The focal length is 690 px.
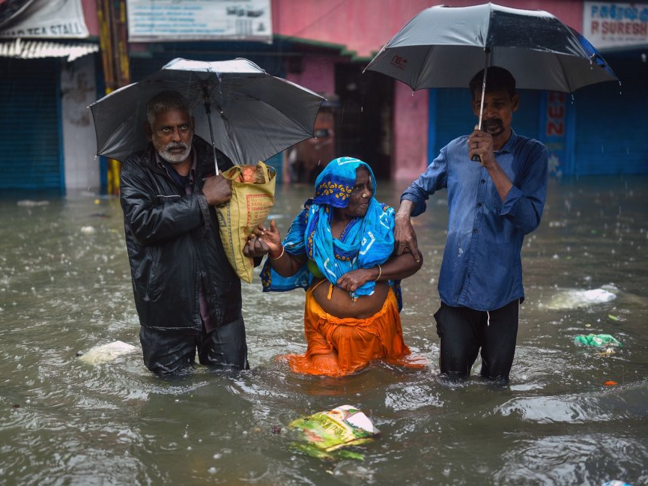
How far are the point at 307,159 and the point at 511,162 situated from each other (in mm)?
13453

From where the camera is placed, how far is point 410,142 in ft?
57.5

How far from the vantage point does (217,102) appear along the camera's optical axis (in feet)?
12.4

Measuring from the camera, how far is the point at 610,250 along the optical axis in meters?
8.43

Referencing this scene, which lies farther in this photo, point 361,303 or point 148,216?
point 361,303

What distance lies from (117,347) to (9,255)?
4.13 meters

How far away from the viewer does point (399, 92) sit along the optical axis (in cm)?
1723

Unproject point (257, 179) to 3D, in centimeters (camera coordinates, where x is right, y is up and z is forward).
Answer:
(-34, 32, 346)

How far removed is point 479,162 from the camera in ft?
11.5

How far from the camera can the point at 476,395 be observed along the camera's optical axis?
12.4 feet

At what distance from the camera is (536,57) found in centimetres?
385

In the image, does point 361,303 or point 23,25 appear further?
point 23,25

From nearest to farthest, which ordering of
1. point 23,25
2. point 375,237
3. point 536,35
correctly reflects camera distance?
point 536,35
point 375,237
point 23,25

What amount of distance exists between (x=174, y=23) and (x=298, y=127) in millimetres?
11632

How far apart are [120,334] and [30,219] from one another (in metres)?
6.53

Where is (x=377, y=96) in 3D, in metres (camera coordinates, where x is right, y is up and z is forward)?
(1.41, 3.89, 18.17)

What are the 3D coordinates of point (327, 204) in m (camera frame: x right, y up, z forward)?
(0.02, 0.22, 3.84)

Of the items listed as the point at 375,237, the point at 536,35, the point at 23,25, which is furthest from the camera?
the point at 23,25

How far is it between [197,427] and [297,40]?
12.9 metres

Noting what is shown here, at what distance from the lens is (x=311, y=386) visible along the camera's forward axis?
13.0 ft

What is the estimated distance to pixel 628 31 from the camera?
17858 millimetres

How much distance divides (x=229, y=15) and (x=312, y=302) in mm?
11993
